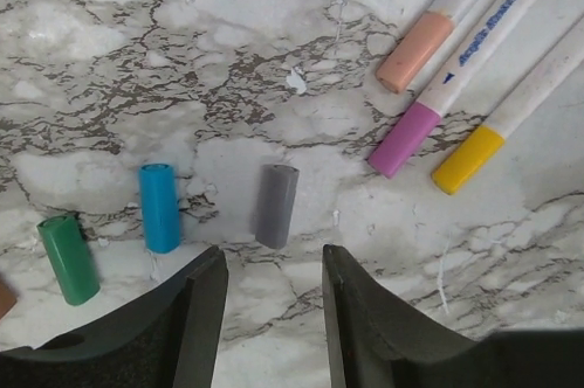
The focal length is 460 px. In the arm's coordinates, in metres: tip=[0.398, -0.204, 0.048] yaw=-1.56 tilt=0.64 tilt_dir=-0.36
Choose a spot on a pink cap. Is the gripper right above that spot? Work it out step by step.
Pink cap: pixel (406, 137)
Spot straight below the gripper: (257, 227)
Gap right in the image ≈ 0.057 m
Gap up in the image ≈ 0.033 m
Image right, in the arm's axes = (cos(yaw), sin(yaw)) = (cos(-1.56), sin(-1.56)) = (0.011, -1.000)
Image up, in the arm's axes = (-sin(yaw), cos(yaw)) = (1.000, 0.011)
Move = gap right * image right + gap up * image up = 0.057 * (0.011, -1.000) + 0.033 * (1.000, 0.011) = (0.034, -0.057) m
New position = tip + move = (0.398, -0.204) + (0.034, -0.057) = (0.432, -0.261) m
Length of the move = sqrt(0.034^2 + (-0.057)^2) = 0.066 m
Lined up (within 0.02 m)? 0.066 >= 0.02, so no
